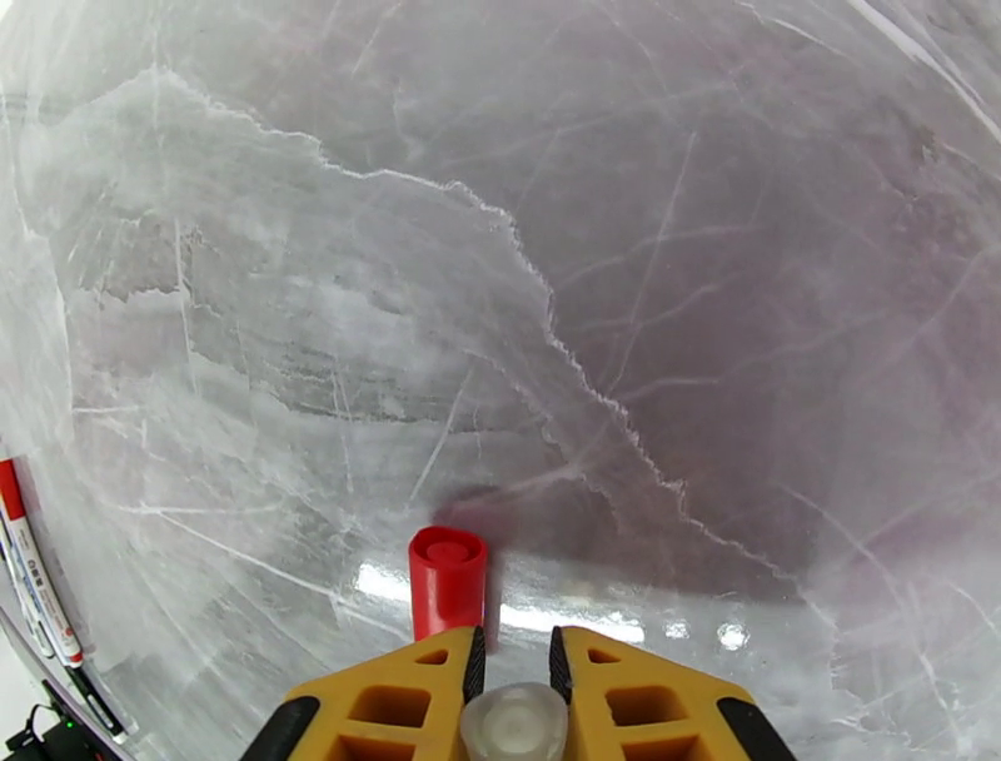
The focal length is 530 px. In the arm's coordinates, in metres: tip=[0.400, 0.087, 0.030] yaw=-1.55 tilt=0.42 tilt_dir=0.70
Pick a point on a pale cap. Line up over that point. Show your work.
Pale cap: pixel (513, 727)
Spot straight below the gripper: (549, 592)
Error right in the image ≈ 0.005 m (measured parallel to the ground, though from here the point appears left of the landing spot)
Error up in the image ≈ 0.006 m (measured parallel to the ground, though from here the point appears below the landing spot)
Image right, in the arm's axes = (cos(yaw), sin(yaw)) = (cos(-1.55), sin(-1.55)) = (0.021, -1.000)
Image up, in the arm's axes = (-sin(yaw), cos(yaw)) = (1.000, 0.021)
Move = error right · image right + error up · image up = 0.005 · (0.021, -1.000) + 0.006 · (1.000, 0.021) = (0.006, -0.005) m
Target = tip + move = (0.400, 0.087) + (0.006, -0.005) = (0.406, 0.082) m
Length of the move = √(0.006² + (-0.005)²) = 0.008 m
Lined up before the move (within 0.02 m)? 0.008 < 0.02, so yes
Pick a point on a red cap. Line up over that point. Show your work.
Red cap: pixel (448, 583)
Spot straight below the gripper: (549, 592)
Error right in the image ≈ -0.018 m
Error up in the image ≈ 0.008 m
Image right, in the arm's axes = (cos(yaw), sin(yaw)) = (cos(-1.55), sin(-1.55)) = (0.021, -1.000)
Image up, in the arm's axes = (-sin(yaw), cos(yaw)) = (1.000, 0.021)
Move = error right · image right + error up · image up = -0.018 · (0.021, -1.000) + 0.008 · (1.000, 0.021) = (0.008, 0.018) m
Target = tip + move = (0.400, 0.087) + (0.008, 0.018) = (0.408, 0.105) m
Length of the move = √(0.008² + 0.018²) = 0.01970 m
Lined up before the move (within 0.02 m)? 0.01970 < 0.02, so yes
